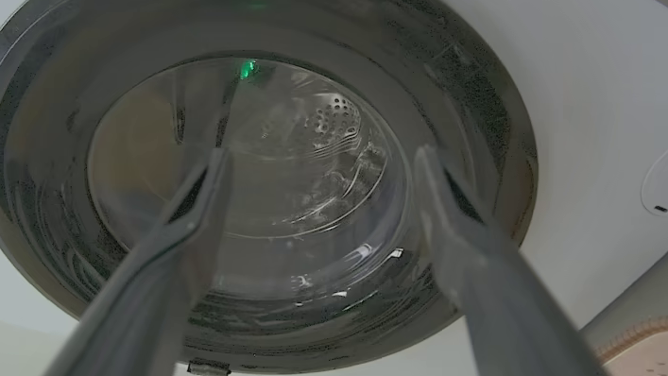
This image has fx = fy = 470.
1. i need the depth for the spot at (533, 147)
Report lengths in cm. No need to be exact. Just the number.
38
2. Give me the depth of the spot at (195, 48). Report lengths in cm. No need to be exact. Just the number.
34
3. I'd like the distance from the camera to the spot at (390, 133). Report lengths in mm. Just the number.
413
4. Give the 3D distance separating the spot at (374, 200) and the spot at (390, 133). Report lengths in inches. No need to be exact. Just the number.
4
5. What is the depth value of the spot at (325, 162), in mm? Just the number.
490
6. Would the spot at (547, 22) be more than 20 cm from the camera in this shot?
Yep
